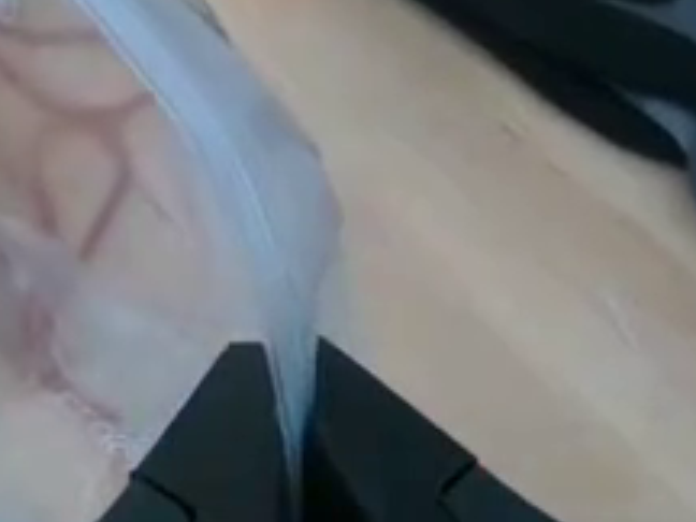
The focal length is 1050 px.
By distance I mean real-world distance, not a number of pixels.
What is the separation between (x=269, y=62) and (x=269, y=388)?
22.8 centimetres

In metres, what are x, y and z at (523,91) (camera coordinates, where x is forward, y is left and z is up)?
(0.302, -0.047, 0.047)

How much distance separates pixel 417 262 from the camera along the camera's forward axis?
0.276m

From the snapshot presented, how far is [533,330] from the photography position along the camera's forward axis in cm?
26.8

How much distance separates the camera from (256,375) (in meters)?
0.092

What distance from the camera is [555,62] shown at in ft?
0.972

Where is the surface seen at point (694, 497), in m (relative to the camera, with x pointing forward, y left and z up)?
(0.250, -0.075, -0.052)

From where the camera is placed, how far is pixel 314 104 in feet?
0.982

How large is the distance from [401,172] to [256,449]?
21.5 centimetres

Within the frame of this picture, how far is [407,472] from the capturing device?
0.076 metres

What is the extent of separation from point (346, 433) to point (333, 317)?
0.186m

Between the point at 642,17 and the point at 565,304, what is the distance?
0.085 meters

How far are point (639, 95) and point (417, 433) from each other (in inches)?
9.01

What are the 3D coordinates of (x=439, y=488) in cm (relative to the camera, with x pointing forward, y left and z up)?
(7.3, -0.6, -1.5)

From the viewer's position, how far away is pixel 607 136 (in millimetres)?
294

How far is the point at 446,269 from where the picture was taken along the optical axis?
0.902 ft

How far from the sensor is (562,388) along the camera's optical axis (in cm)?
26.1
